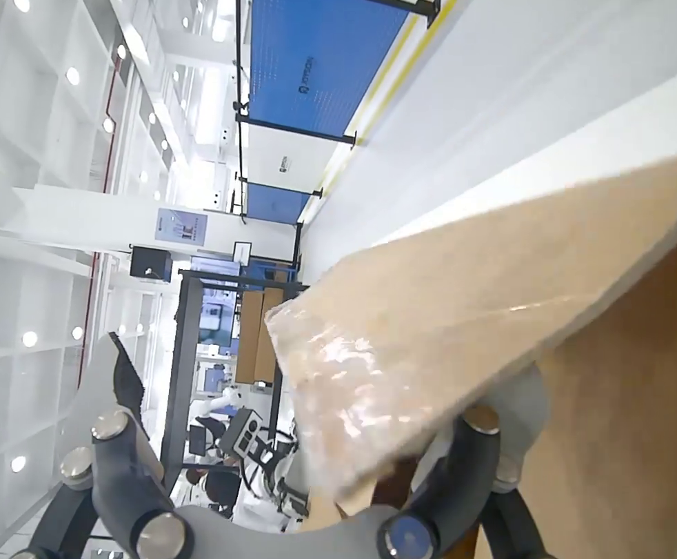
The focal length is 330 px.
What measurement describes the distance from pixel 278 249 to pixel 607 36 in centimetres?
315.5

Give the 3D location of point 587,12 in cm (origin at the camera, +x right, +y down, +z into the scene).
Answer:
(72.1, -76.9, 97.5)

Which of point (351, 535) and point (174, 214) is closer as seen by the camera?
point (351, 535)

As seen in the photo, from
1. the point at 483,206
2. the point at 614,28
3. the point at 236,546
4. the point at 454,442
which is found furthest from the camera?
the point at 614,28

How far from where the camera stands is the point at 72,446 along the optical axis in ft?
0.23

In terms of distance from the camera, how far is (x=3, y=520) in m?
3.23

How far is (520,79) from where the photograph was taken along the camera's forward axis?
1.21 m

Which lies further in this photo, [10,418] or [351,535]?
[10,418]

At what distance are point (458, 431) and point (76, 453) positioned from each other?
88 mm

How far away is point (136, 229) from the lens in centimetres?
313.3

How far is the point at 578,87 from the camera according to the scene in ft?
3.17

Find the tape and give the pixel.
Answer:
(345, 363)

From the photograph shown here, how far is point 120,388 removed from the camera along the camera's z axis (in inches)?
3.44

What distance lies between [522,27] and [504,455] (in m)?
1.63

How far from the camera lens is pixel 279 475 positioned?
0.43m

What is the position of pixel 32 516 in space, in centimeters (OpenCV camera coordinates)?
(-393.4, 306.2, 355.1)

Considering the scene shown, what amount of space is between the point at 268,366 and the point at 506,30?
1549mm

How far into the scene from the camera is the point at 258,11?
1538 millimetres
